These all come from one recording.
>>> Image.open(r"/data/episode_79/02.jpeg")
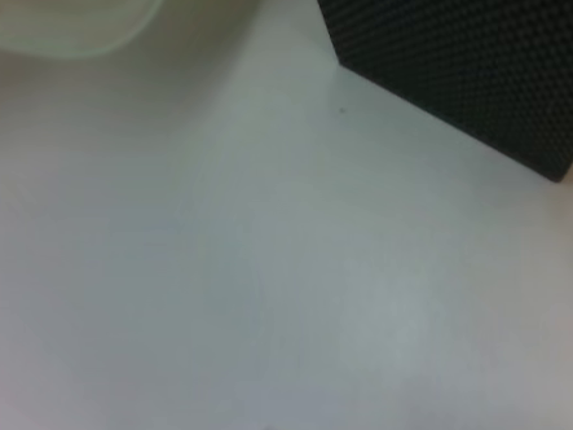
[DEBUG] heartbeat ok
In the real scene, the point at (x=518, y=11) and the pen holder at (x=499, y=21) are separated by 0.8 centimeters, point to point.
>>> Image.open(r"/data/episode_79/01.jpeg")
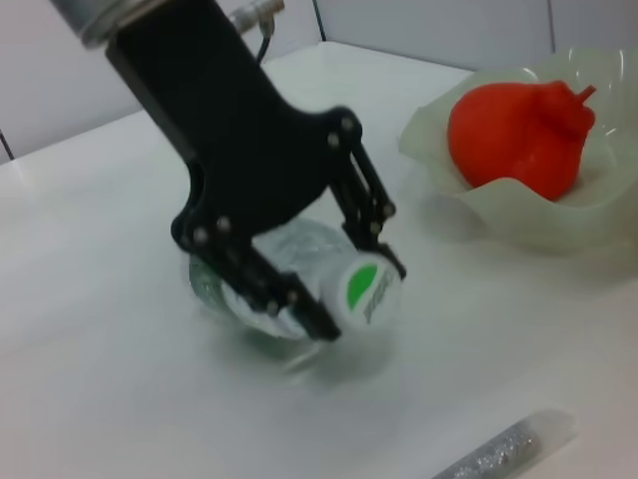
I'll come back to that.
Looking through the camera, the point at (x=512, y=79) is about 54.2 centimeters away.
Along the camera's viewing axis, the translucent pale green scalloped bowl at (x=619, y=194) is 36.9 centimeters out.
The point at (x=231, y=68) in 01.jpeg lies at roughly 29.9 centimeters from the camera.
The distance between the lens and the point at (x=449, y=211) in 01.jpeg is 50.3 centimeters.
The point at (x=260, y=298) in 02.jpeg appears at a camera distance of 21.3 centimeters.
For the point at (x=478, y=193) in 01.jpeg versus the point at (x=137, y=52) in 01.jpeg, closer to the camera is the point at (x=137, y=52) in 01.jpeg.
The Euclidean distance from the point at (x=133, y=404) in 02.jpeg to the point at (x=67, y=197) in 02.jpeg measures 6.1 centimeters.
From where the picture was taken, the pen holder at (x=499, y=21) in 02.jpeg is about 13.8 centimeters away.
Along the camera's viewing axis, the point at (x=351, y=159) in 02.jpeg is 21.5 centimeters out.
